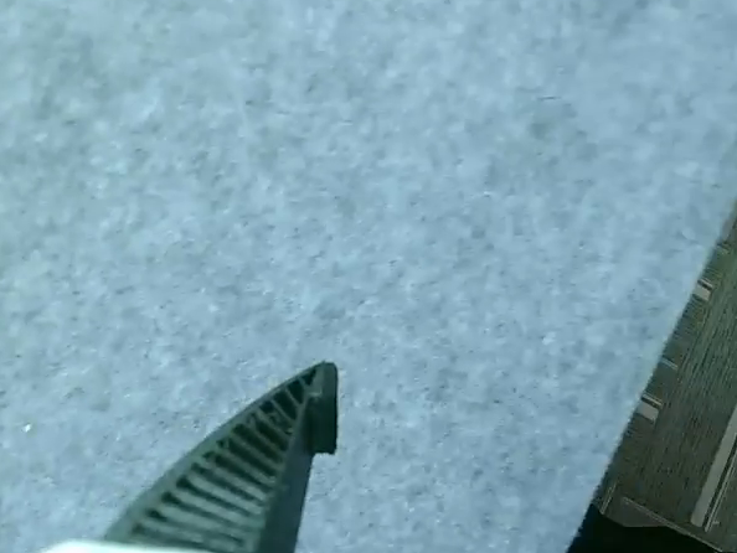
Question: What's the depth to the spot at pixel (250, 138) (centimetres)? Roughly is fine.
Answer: Close to 20 centimetres.

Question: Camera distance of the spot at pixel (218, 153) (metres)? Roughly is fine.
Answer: Roughly 0.20 metres.

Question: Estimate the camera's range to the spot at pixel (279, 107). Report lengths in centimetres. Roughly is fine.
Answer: Its depth is about 20 centimetres.

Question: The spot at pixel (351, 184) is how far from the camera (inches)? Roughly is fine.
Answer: Roughly 8 inches.

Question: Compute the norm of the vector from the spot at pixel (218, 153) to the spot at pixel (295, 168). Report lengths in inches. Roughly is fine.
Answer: Roughly 1 inch.

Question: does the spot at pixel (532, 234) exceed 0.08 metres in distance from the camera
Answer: yes

